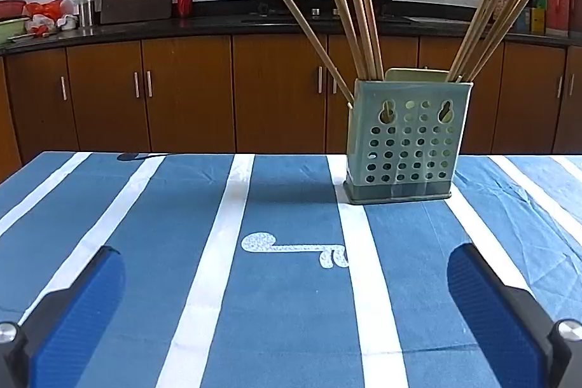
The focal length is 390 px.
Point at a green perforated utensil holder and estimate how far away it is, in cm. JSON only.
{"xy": [408, 119], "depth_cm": 39.8}
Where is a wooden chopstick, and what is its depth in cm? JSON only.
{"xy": [361, 67], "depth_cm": 36.8}
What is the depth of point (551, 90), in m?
1.534
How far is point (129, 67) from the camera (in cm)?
150.5
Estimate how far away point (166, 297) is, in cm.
28.3
